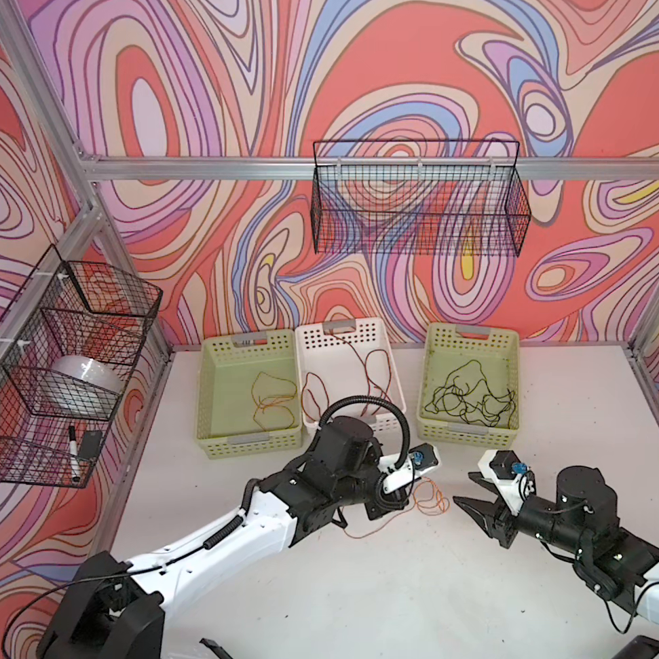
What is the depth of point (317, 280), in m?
1.14
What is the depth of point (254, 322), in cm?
121.8
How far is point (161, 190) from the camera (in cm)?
96.6
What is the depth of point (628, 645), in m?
0.70
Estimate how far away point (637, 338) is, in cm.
126.8
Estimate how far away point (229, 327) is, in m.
1.23
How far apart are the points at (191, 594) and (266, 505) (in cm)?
12.6
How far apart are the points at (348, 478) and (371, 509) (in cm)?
8.9
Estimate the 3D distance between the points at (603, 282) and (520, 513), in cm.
71.3
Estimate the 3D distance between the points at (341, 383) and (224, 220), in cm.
42.8
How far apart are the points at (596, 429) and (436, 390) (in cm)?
36.1
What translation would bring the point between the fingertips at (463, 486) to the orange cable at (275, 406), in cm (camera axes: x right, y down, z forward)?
-36.1, -11.9, 31.5
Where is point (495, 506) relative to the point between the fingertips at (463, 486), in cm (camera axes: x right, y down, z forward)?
3.1, 1.4, -8.2
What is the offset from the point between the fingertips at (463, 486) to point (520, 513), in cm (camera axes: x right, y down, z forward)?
6.6, 2.2, -8.7
